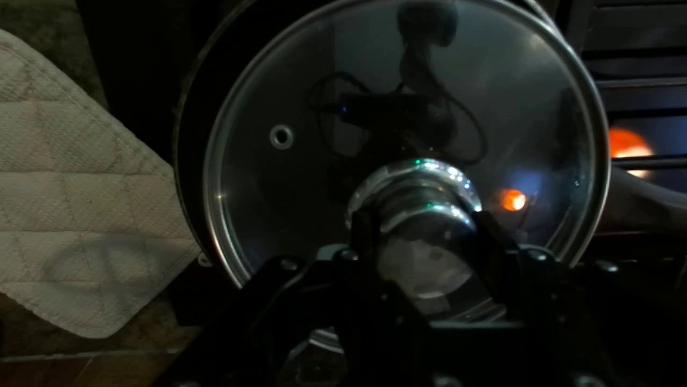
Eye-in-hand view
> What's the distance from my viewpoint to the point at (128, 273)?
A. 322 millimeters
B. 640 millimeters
A
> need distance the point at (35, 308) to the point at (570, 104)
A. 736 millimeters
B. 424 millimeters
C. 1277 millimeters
B
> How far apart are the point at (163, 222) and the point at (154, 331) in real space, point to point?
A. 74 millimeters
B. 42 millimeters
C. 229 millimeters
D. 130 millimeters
D
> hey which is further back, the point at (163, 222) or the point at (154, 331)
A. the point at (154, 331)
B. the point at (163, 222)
A
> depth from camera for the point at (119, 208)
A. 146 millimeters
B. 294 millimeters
B
